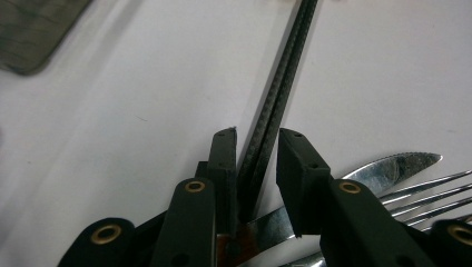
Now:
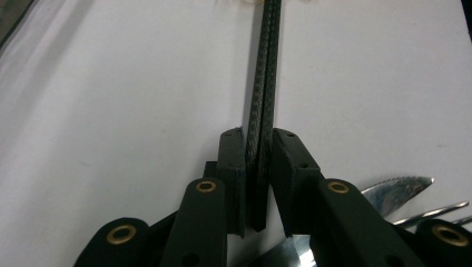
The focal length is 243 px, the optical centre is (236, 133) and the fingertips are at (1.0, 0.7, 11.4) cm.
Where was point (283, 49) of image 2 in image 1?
[311, 40]
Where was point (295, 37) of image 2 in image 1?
[325, 29]
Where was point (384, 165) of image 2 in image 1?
[398, 142]
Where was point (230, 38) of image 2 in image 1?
[269, 26]
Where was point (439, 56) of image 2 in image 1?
[454, 55]
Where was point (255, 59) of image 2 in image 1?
[282, 50]
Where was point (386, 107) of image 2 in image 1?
[402, 95]
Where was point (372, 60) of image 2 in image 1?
[391, 55]
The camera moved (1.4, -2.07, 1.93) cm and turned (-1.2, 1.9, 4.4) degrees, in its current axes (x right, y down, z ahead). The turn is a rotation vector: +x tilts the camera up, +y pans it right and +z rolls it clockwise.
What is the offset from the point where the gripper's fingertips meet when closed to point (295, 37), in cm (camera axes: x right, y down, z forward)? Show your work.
Match in image 1: (325, 29)
Lens distortion: small
Without the rotation = (325, 29) rotated by (1.2, -1.9, -4.4) degrees = (308, 18)
Shift in y = 18 - 37 = -19 px
Pixels from centre = 18 - 133 = -115 px
Depth = (focal length * move down - pixels from centre * move ahead) / shift = (243 * (-2.07) - (-115) * 1.93) / (-19) = (-503.01 - (-221.95)) / (-19) = -281.06 / (-19) = 14.8 cm
Right of the camera = (x - centre x) * depth / focal length = (295 - 236) * 14.8 / 243 = 3.6 cm
Down from the camera = (y - centre y) * depth / focal length = (37 - 133) * 14.8 / 243 = -5.8 cm
Offset = (right, down, depth) - fingertips = (3.6, -5.8, 14.8) - (1.0, 0.7, 11.4) = (2.6, -6.5, 3.4) cm
Would closing now pinch that exact spot? no
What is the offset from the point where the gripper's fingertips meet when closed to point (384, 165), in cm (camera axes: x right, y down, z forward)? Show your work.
Match in image 1: (398, 142)
Lens distortion: small
Without the rotation = (398, 142) rotated by (1.2, -1.9, -4.4) degrees = (387, 125)
Shift in y = 125 - 165 = -40 px
Pixels from centre = 125 - 133 = -8 px
Depth = (focal length * move down - pixels from centre * move ahead) / shift = (243 * (-2.07) - (-8) * 1.93) / (-40) = (-503.01 - (-15.44)) / (-40) = -487.57 / (-40) = 12.2 cm
Right of the camera = (x - centre x) * depth / focal length = (384 - 236) * 12.2 / 243 = 7.4 cm
Down from the camera = (y - centre y) * depth / focal length = (165 - 133) * 12.2 / 243 = 1.6 cm
Offset = (right, down, depth) - fingertips = (7.4, 1.6, 12.2) - (1.0, 0.7, 11.4) = (6.4, 0.9, 0.8) cm
Would closing now pinch that exact spot? no
